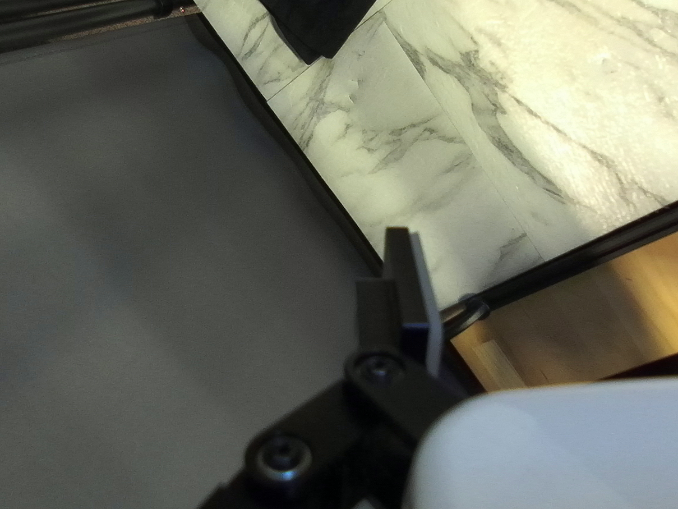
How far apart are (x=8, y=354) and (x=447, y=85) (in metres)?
0.444

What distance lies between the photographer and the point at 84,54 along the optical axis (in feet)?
1.770

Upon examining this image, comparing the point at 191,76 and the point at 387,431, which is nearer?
the point at 387,431

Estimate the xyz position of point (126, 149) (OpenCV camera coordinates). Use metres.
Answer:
(-0.182, -0.090, 0.526)

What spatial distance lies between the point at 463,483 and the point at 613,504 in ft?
0.053

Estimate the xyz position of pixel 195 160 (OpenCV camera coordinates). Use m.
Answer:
(-0.135, -0.088, 0.580)

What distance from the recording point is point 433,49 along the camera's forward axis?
0.591m

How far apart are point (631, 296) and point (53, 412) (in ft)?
1.810

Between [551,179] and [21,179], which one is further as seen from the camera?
[551,179]

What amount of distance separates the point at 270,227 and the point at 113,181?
0.163 m

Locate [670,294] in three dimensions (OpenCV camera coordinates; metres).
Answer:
(0.338, 0.041, 0.630)

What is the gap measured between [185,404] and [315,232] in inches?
10.42

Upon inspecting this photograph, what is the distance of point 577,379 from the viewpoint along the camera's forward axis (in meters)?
0.707

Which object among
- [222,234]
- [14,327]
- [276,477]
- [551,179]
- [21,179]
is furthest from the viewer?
[551,179]

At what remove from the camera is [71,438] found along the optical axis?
0.382 meters

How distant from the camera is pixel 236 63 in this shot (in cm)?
66.2

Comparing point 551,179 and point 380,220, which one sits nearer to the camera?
point 551,179

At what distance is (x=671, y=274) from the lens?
2.032ft

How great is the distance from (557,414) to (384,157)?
59.0 centimetres

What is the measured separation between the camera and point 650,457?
0.072 metres

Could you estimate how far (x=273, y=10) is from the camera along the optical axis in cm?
60.4

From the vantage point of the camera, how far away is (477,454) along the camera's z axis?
74 mm

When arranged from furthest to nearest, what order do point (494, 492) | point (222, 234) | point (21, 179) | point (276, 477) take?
point (222, 234) > point (21, 179) > point (276, 477) > point (494, 492)
